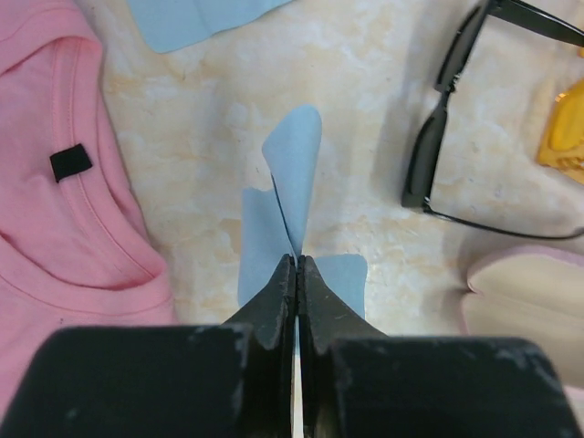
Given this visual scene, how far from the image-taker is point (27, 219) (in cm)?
20.1

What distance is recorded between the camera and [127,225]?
21.0 cm

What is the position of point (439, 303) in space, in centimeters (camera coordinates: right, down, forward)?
(10.7, 6.3, 26.6)

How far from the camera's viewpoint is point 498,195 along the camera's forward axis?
0.27 m

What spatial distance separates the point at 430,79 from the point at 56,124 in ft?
0.80

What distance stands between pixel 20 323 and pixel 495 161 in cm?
32.9

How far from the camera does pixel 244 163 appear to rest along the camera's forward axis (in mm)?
236

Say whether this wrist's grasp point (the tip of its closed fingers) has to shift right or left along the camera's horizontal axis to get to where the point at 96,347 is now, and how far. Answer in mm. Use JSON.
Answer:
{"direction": "left", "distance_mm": 20}

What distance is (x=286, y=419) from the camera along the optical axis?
0.07 m

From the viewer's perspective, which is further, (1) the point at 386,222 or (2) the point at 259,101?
(1) the point at 386,222

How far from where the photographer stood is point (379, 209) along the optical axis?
0.831 ft

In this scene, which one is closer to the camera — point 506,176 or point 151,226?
point 151,226

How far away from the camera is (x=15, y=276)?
0.662 ft

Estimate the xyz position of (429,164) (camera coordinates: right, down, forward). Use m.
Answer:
(0.081, -0.033, 0.216)

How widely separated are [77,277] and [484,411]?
9.11 inches

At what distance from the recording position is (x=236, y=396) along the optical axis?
33 mm

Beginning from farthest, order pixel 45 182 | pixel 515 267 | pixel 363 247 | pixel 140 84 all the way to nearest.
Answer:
pixel 515 267, pixel 363 247, pixel 140 84, pixel 45 182

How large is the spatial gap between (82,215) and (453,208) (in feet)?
0.81

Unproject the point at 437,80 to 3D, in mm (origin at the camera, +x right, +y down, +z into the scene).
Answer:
(99, -97, 248)

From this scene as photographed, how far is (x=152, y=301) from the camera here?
204 millimetres

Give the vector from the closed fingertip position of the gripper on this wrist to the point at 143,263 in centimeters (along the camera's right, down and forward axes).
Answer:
(-9.3, 0.7, 6.3)

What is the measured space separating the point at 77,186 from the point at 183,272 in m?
0.08

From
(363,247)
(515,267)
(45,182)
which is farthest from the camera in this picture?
(515,267)

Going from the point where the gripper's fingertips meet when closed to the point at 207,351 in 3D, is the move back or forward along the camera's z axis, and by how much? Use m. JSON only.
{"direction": "back", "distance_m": 0.117}

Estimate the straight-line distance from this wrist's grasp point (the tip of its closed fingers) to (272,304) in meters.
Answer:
0.06

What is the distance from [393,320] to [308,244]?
0.09 meters

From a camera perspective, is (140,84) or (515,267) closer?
(140,84)
